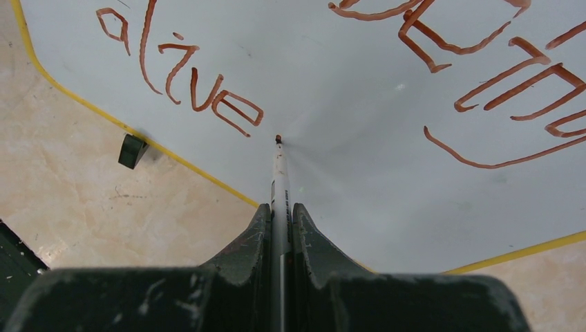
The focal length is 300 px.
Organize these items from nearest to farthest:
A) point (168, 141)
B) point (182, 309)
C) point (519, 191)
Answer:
point (182, 309) < point (519, 191) < point (168, 141)

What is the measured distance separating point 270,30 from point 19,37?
24.3 centimetres

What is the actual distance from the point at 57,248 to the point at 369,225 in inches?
10.81

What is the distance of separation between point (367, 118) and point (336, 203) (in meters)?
0.08

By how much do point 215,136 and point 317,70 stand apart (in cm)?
9.2

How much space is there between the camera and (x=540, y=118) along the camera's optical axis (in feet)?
0.42

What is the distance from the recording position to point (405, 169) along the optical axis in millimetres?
172

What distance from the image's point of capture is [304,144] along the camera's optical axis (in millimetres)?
183

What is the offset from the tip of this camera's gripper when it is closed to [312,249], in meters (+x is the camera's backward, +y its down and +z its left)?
(0.061, 0.003, -0.010)

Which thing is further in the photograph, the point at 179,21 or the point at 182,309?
the point at 179,21

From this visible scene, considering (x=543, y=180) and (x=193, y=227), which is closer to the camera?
(x=543, y=180)

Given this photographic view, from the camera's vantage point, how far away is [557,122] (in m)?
0.13

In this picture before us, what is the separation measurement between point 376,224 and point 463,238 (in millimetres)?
58

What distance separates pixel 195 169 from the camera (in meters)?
0.24

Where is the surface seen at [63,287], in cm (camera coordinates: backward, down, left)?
(-3.3, 1.4, 2.6)

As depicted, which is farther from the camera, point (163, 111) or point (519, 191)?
point (163, 111)

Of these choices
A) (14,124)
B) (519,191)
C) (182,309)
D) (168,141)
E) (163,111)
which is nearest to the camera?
(182,309)

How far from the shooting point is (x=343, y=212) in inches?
8.67

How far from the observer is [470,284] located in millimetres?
34

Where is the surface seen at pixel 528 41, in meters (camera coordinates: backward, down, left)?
(-0.111, -0.048, -0.089)

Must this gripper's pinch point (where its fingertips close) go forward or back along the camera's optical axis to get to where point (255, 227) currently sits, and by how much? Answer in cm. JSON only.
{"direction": "back", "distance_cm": 4.3}

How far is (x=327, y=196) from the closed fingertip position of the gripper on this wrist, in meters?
0.07

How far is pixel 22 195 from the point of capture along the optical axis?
10.14 inches

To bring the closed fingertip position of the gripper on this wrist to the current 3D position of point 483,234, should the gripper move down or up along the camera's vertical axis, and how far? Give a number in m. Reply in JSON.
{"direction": "down", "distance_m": 0.022}

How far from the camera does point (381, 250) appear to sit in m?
0.24

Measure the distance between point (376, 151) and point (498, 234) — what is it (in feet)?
0.32

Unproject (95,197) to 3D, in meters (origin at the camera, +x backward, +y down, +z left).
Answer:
(-0.264, 0.026, 0.177)
